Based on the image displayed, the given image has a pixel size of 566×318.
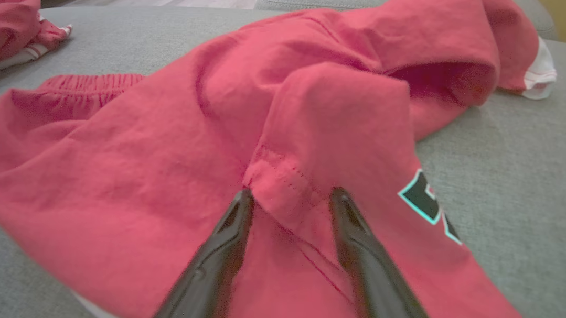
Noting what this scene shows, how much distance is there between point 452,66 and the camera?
0.16 meters

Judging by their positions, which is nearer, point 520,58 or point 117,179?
point 117,179

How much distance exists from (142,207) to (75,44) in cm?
24.5

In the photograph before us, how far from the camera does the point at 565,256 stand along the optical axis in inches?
3.85

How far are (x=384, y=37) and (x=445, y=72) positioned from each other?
53 mm

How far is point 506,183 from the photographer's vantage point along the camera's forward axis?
0.12m

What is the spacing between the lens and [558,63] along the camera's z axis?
0.21m

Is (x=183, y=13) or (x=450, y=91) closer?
(x=450, y=91)

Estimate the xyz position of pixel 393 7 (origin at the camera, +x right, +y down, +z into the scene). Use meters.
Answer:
(0.063, -0.086, 0.149)

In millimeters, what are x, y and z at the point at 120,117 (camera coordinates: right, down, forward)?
(-83, -21, 134)

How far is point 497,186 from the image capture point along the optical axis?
0.12 metres

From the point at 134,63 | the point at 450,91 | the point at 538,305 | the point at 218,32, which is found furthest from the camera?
the point at 218,32

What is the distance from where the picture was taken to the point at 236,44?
0.15 m

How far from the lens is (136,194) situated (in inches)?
4.46

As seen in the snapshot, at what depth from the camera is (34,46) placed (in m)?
0.24

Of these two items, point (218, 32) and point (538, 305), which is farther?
point (218, 32)

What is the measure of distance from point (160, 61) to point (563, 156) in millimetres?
281

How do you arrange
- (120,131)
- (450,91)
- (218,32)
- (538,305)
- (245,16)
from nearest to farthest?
(538,305) < (120,131) < (450,91) < (218,32) < (245,16)

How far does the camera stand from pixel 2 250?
11.2 cm

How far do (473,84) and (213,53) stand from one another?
15.3 cm

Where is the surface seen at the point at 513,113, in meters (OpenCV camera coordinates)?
(0.145, -0.029, 0.157)

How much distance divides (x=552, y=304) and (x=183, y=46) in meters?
0.29
